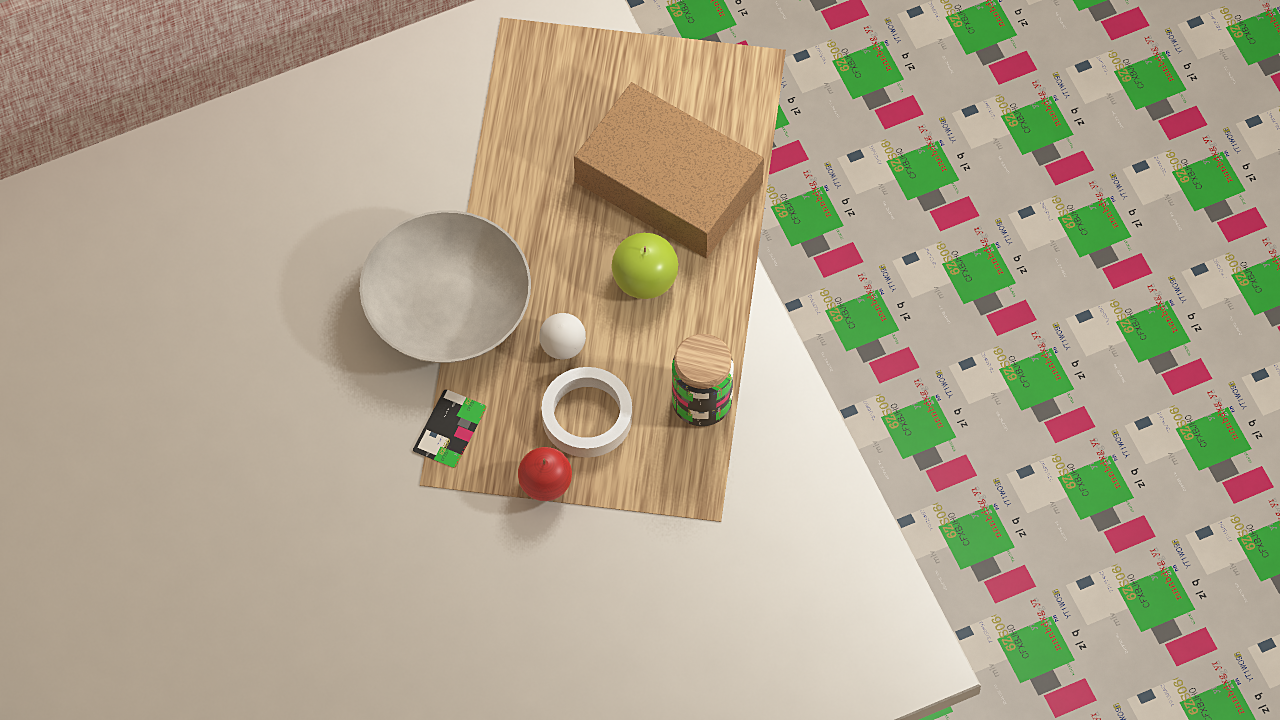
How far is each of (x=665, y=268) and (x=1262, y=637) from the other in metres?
1.088

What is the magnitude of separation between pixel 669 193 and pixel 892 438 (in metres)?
0.816

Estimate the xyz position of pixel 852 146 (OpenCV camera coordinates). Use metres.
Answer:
(0.290, -0.292, 5.682)

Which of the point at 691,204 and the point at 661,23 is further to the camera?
the point at 661,23

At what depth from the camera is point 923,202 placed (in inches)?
222.15

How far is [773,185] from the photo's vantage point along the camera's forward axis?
18.553ft

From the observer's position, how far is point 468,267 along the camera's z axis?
15.767ft

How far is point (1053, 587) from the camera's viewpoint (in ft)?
17.672

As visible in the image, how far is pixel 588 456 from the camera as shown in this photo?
185.03 inches

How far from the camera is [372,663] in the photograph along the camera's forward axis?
4591 millimetres

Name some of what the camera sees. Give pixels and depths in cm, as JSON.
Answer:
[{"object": "ball", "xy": [562, 336], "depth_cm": 471.5}, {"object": "jar", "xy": [702, 380], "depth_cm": 462.3}]

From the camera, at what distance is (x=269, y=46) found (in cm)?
502.8

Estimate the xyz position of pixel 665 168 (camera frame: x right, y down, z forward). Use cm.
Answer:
(2.9, -22.1, 479.9)

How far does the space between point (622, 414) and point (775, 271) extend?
36.86 inches

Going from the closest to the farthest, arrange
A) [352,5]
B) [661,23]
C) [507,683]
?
[507,683] < [352,5] < [661,23]

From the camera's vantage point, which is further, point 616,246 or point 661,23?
point 661,23

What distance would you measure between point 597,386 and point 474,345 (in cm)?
14.9

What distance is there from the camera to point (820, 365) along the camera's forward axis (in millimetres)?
5532
